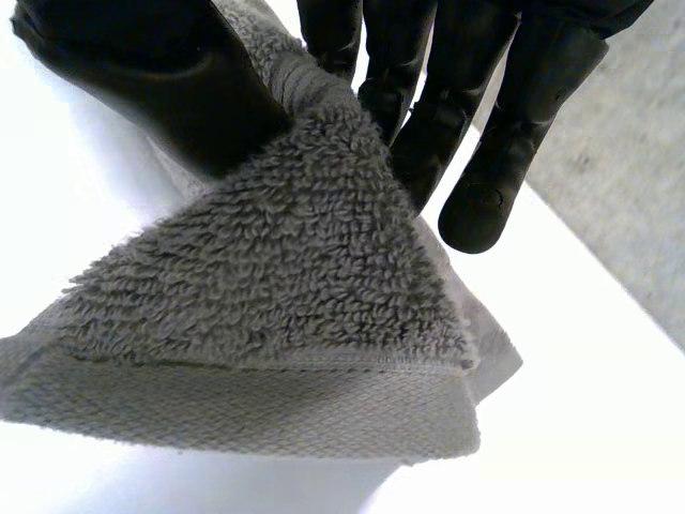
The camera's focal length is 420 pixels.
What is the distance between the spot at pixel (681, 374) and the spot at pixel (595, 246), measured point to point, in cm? I get 18.3 cm.
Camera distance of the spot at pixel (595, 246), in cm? Roughly 58.4 cm.
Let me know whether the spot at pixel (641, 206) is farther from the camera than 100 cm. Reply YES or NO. NO
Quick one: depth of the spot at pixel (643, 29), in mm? It's 500 mm away.
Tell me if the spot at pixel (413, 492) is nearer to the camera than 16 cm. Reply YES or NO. NO
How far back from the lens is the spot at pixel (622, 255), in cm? That's 56.3 cm.
